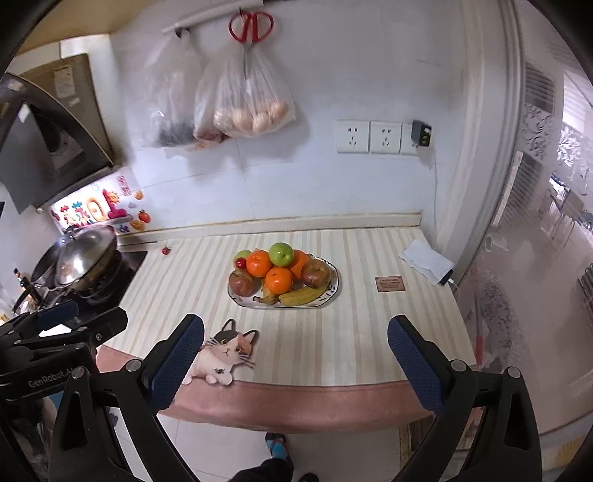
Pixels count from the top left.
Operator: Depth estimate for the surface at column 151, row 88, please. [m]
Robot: 0.335
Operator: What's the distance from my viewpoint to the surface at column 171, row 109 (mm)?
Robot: 377
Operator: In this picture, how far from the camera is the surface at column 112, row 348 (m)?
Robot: 0.454
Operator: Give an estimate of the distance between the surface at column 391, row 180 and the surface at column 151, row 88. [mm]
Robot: 679
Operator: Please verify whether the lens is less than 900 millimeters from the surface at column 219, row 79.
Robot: Yes
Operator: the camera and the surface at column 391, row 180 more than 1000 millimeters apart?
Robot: No
